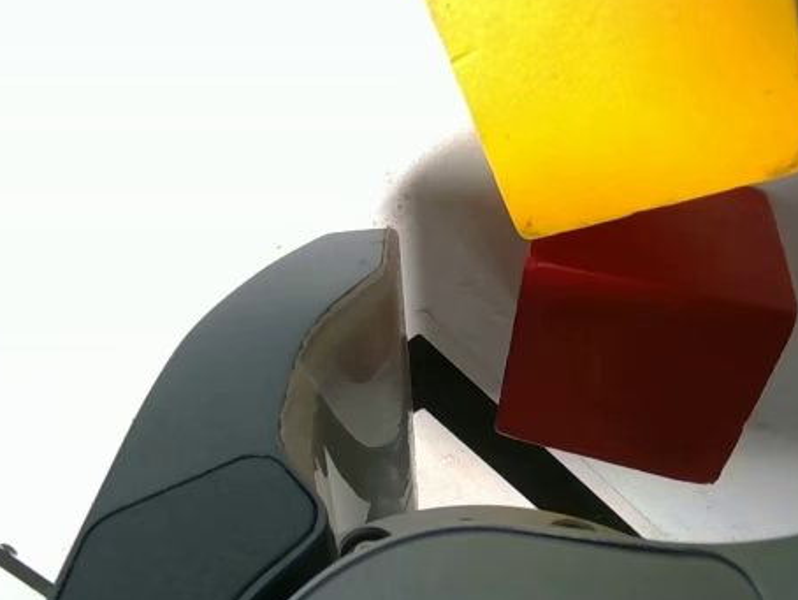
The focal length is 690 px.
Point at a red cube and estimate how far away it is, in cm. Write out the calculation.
Position in the image: (647, 335)
Edges: (520, 297), (784, 347)
Size in the image = sqrt((784 - 520)^2 + (347 - 297)^2) = 269 px
Actual size ≈ 4.0 cm
Depth = focal length * actual size / size in the image = 690 * 4.0 / 269 = 10.3 cm
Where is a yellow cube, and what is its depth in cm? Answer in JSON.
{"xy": [626, 44], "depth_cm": 8.3}
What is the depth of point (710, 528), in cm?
18.2
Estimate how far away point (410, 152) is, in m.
0.144
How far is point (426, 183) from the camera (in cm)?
14.8
